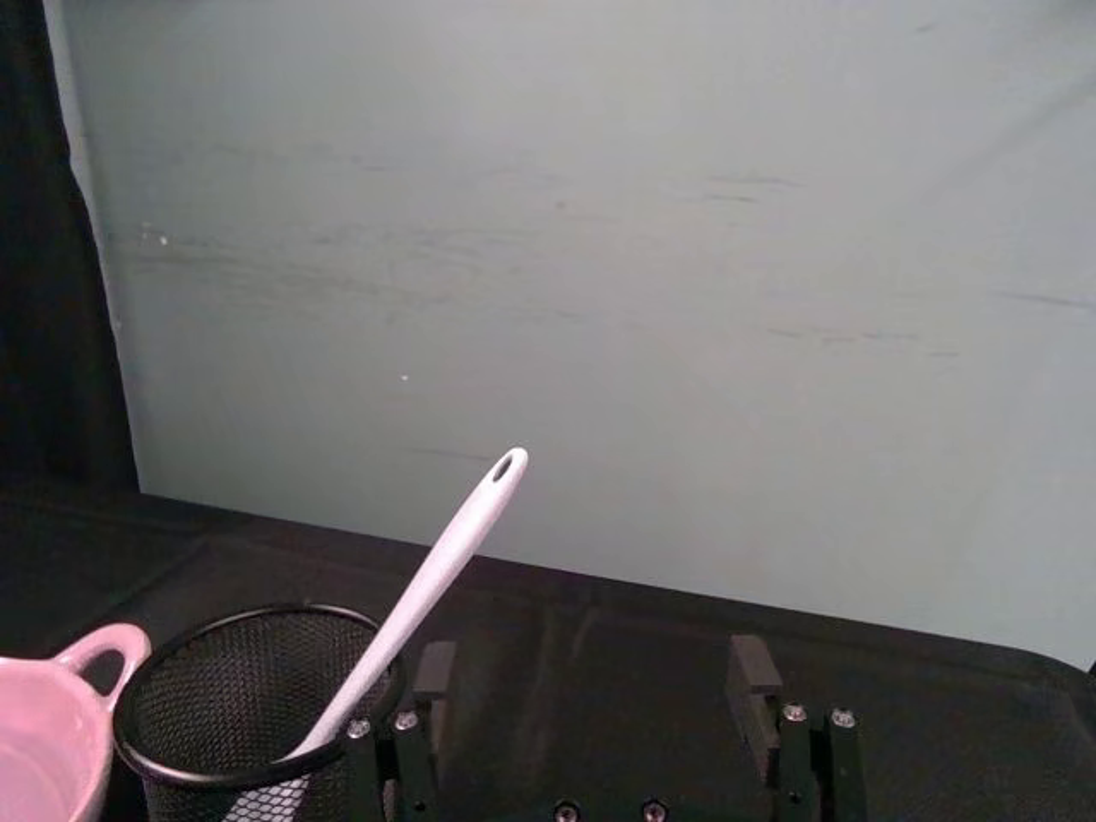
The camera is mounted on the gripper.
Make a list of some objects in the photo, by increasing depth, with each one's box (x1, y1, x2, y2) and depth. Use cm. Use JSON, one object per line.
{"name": "white utensil", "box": [224, 447, 529, 822], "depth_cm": 23.0}
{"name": "black mesh cup", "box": [113, 605, 404, 822], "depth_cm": 23.9}
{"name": "pink bowl", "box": [0, 623, 151, 822], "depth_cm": 26.6}

